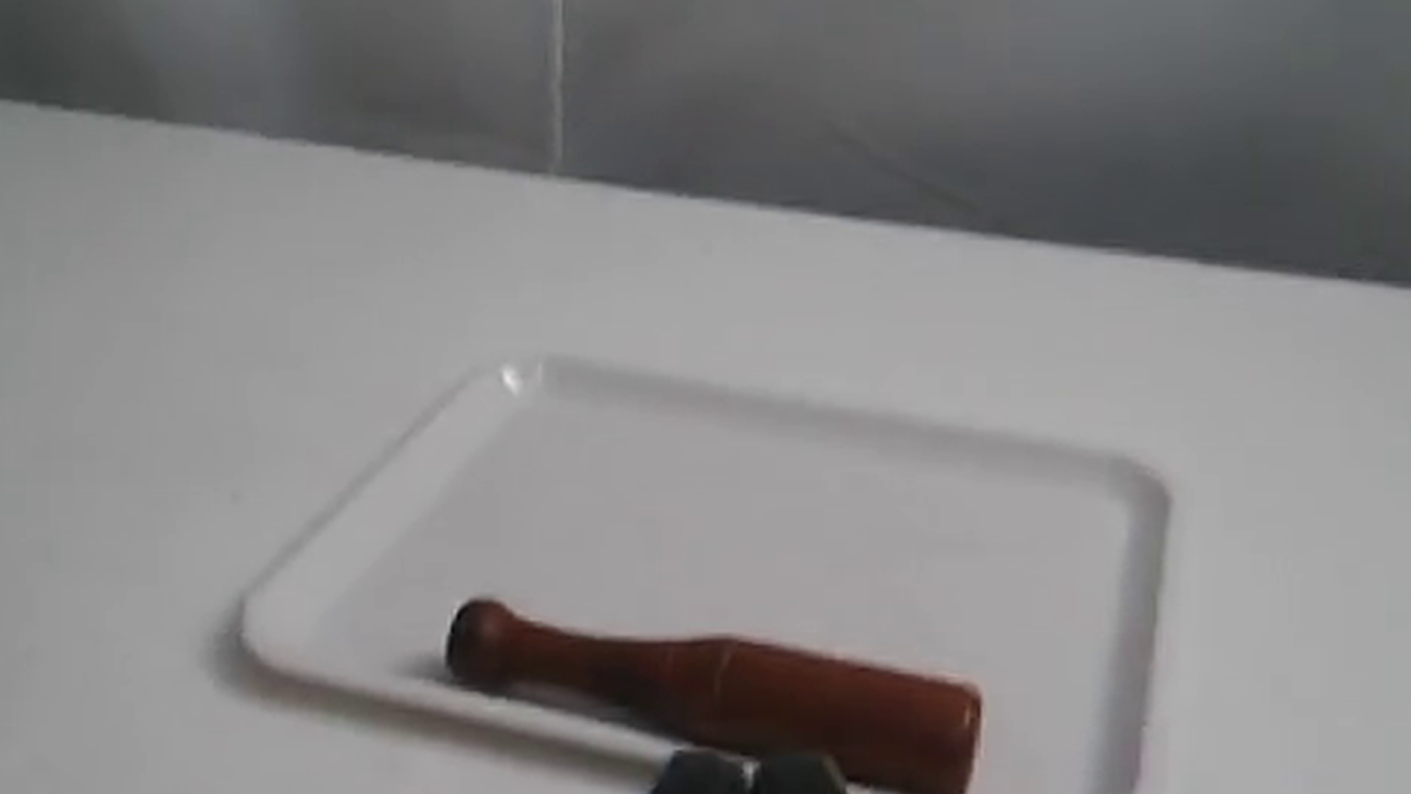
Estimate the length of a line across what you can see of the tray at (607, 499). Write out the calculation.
True size ≈ 26.3 cm
Edges: (355, 486), (1161, 678)
Size in pixels = √((1161 − 355)² + (678 − 486)²) = 829 px
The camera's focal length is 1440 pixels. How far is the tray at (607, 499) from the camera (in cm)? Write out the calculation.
Distance from the camera = focal length × true size / size in pixels = 1440 × 26.3 / 829 = 45.7 cm
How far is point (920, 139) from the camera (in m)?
0.782
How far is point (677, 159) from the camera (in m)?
0.827
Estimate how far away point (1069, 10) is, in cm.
73.3
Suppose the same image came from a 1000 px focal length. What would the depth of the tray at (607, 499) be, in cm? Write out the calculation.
Distance from the camera = focal length × true size / size in pixels = 1000 × 26.3 / 829 = 31.7 cm
